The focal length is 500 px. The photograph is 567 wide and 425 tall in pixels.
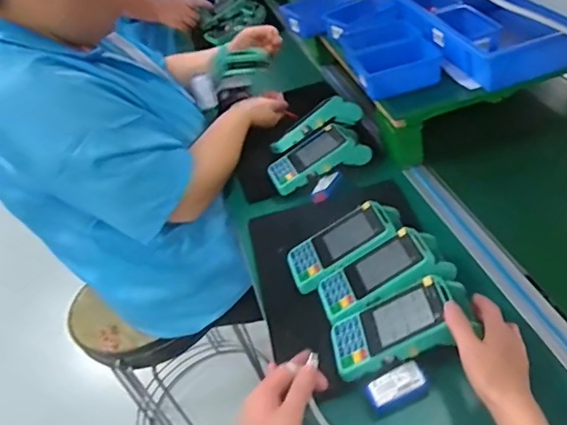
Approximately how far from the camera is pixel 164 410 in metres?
1.45

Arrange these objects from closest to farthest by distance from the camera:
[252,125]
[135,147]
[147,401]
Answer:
[135,147], [252,125], [147,401]

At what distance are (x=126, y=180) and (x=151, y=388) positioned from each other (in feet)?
2.78

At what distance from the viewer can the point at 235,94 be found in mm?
1011

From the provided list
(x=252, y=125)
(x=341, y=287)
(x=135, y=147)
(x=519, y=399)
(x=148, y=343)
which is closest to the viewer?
(x=519, y=399)

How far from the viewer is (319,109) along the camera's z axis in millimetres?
913

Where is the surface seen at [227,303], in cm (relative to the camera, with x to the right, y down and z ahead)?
(-9.3, 17.1, 98.9)

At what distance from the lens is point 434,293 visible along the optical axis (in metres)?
0.57

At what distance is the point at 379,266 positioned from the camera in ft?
2.12

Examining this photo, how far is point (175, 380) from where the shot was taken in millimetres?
1498

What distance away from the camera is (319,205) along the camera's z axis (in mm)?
842

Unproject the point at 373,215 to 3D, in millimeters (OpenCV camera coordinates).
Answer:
(130, 4, 703)

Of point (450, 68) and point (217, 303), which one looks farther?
point (217, 303)

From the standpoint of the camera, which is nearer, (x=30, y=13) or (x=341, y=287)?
(x=341, y=287)

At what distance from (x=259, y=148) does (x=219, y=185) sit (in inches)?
3.99

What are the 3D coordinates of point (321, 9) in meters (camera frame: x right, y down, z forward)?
(0.086, -0.425, 1.071)

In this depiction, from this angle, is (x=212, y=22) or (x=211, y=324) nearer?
(x=211, y=324)

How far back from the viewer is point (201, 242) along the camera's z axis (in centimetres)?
93.2

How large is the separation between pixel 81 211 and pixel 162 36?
78.2 centimetres

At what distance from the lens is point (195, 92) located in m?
0.99

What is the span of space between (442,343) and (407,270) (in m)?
0.11

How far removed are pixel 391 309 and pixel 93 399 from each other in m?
1.38

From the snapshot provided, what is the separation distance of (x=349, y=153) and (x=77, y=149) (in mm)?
390
